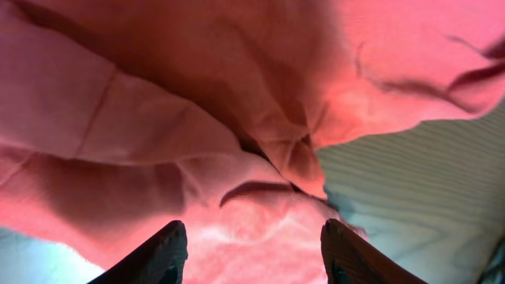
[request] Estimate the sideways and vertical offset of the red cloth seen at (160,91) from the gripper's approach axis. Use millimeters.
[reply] Left 35mm / up 47mm
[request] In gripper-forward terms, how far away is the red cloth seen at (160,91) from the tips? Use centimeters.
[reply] ~2.6cm
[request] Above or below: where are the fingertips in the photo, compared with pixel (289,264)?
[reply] Above
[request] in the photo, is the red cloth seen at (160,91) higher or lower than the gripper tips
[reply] Higher
